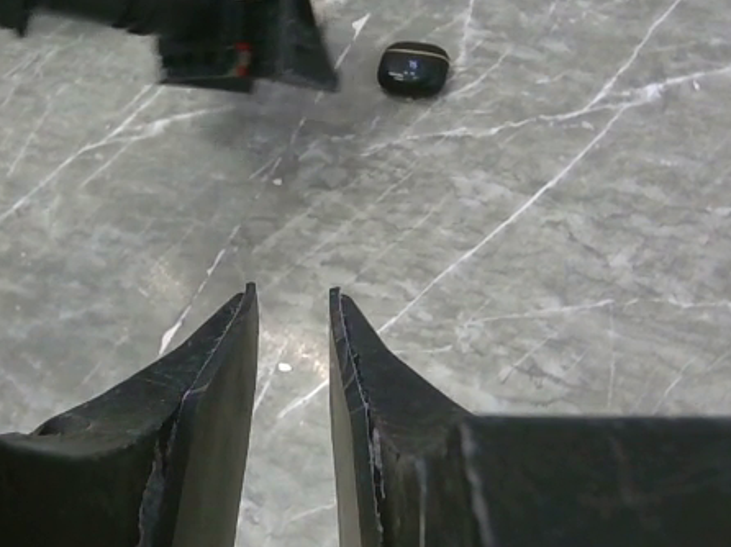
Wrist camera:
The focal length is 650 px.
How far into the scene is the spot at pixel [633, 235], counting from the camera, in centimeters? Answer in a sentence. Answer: The range from the camera to the spot at pixel [633, 235] is 44.1 centimeters.
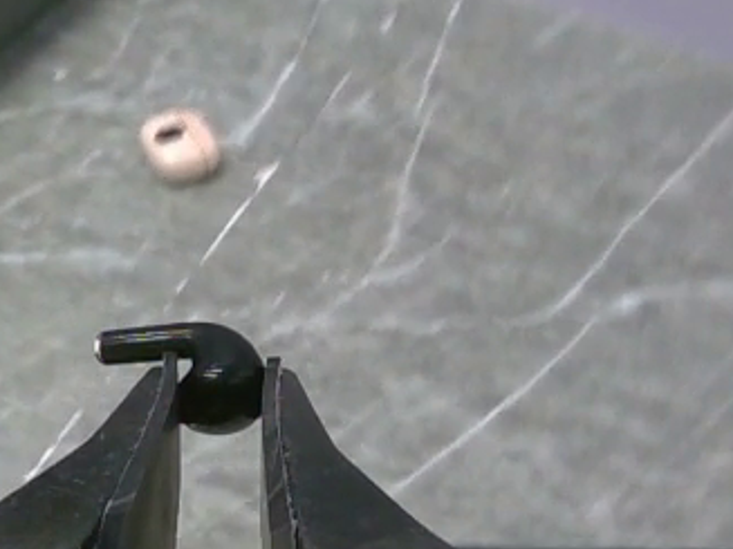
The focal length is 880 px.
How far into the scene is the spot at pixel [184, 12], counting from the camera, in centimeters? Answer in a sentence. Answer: The range from the camera to the spot at pixel [184, 12] is 67.6 centimeters.
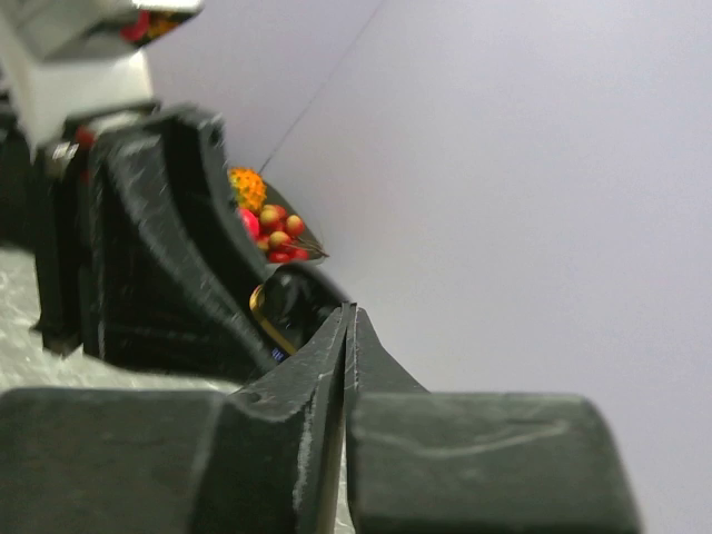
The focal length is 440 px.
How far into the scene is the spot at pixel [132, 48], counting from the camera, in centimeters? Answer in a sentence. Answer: The range from the camera to the spot at pixel [132, 48] is 16.1 centimeters.
